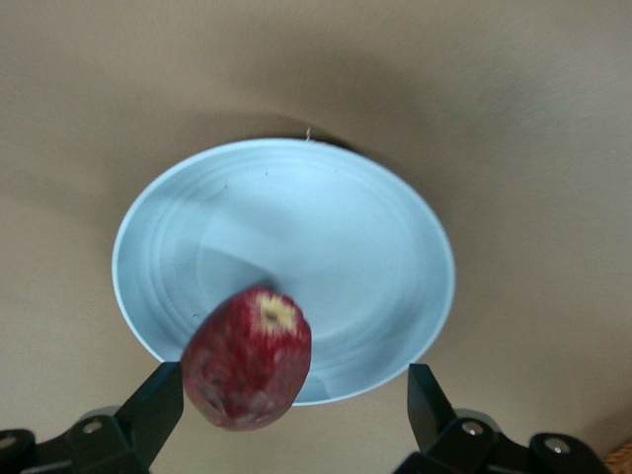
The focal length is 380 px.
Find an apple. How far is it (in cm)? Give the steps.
Position in the image: (248, 356)
Edge pixels: (201, 411), (301, 311)
Size in pixels = √((301 - 201)² + (411 - 311)²) = 141 px
Actual size ≈ 7.4 cm
Depth = focal length · actual size / size in pixels = 380 · 7.4 / 141 = 19.9 cm
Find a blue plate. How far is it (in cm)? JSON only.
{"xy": [395, 247], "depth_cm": 23.8}
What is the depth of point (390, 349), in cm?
26.8
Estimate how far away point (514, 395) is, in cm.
32.9
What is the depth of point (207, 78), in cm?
19.0
